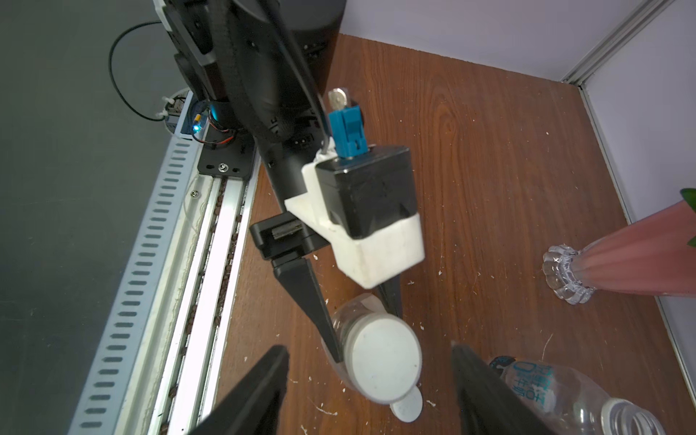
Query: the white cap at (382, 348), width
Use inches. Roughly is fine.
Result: The white cap at (382, 348) measures 2 in across.
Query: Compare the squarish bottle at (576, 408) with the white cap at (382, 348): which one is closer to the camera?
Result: For the squarish bottle at (576, 408) versus the white cap at (382, 348), closer to the camera is the white cap.
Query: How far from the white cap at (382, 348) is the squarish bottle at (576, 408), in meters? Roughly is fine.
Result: The straight-line distance between the squarish bottle at (576, 408) and the white cap at (382, 348) is 0.21 m.
